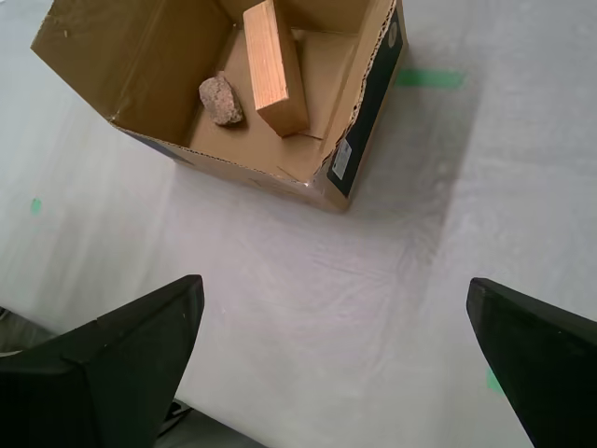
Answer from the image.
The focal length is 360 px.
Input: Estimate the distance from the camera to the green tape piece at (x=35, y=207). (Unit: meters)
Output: 0.525 m
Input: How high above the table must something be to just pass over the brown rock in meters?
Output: 0.034 m
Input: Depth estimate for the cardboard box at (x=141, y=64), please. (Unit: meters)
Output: 0.372 m
